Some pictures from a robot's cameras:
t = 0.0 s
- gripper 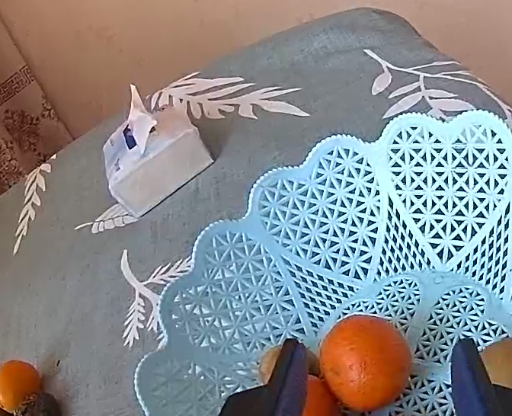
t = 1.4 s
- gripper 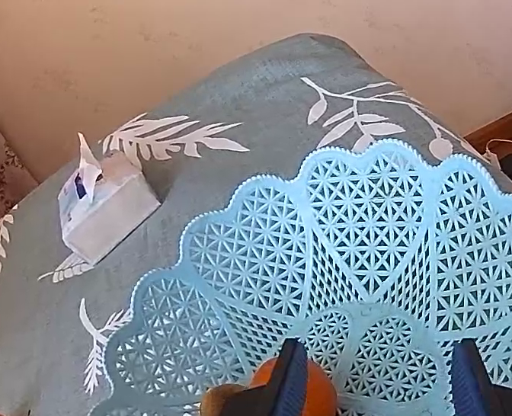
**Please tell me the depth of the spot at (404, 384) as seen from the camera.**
Approx. 17.9cm.

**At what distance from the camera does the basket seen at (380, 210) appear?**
Approx. 22.1cm.

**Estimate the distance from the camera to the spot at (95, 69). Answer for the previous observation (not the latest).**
Approx. 118.9cm.

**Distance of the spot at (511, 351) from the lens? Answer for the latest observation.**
Approx. 13.8cm.

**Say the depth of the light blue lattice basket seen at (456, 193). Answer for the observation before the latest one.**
Approx. 21.2cm.

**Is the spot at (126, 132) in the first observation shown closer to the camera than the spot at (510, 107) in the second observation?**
Yes.

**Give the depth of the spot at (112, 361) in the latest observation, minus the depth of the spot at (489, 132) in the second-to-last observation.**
3.6cm.

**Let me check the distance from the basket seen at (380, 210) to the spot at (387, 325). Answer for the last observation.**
Approx. 5.6cm.

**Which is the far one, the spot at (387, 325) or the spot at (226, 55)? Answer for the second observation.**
The spot at (226, 55).

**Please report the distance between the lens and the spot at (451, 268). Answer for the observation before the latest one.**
Approx. 21.0cm.

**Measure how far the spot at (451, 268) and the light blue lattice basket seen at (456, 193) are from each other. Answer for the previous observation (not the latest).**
Approx. 3.7cm.

